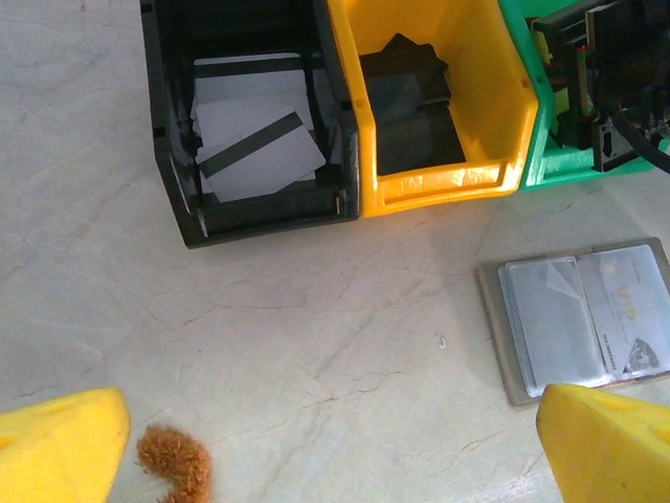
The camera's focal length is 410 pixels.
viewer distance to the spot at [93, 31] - 34.2 cm
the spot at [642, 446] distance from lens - 6.5 cm
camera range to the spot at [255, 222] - 27.5 cm
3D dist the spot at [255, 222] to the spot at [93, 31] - 23.3 cm
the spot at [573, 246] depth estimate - 32.6 cm
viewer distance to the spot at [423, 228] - 32.0 cm
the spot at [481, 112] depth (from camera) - 31.2 cm
